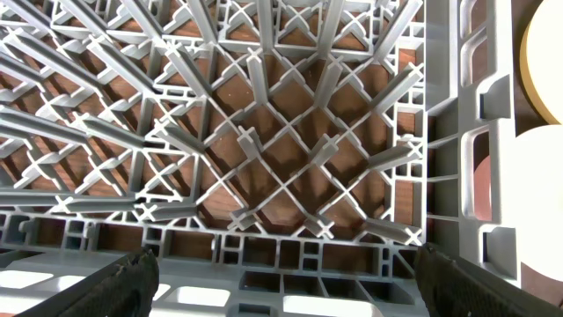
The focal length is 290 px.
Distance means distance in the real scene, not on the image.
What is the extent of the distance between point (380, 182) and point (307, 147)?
0.076m

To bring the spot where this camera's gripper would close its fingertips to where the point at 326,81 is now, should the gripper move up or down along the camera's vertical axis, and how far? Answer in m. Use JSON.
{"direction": "up", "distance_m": 0.090}

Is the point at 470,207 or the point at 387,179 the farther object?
the point at 387,179

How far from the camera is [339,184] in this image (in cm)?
25.1

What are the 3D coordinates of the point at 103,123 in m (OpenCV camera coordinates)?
(-0.125, -0.024, 0.196)

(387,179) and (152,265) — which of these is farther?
(387,179)

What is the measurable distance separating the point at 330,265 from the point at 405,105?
0.161 m

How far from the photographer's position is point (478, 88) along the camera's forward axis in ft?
0.649

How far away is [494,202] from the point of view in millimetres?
173

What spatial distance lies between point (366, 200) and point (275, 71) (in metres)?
0.148

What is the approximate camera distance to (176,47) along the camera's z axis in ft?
0.618

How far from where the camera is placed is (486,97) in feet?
0.645

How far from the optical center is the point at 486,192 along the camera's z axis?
251mm

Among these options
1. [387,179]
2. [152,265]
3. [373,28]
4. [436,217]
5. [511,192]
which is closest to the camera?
[152,265]

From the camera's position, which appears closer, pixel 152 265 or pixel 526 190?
pixel 152 265

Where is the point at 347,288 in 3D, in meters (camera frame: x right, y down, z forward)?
(0.055, 0.112, 0.247)

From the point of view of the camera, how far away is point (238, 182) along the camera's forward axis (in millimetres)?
262

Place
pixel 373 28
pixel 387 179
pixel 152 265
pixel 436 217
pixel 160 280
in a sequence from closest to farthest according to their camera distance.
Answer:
pixel 152 265, pixel 160 280, pixel 436 217, pixel 387 179, pixel 373 28

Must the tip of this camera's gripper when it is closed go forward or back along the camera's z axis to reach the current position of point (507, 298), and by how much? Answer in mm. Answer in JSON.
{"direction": "back", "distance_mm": 35}

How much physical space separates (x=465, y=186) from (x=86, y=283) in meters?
0.225

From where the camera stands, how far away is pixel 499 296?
6.1cm

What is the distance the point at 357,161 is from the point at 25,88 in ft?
1.061

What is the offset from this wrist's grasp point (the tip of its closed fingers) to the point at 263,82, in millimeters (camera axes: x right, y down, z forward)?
(-14, -91, 120)

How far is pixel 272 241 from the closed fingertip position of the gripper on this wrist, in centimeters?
16.5

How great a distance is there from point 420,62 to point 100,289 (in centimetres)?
29.7

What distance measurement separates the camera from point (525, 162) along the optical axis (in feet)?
0.843

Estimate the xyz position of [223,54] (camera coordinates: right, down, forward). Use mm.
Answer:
(-58, -100, 272)
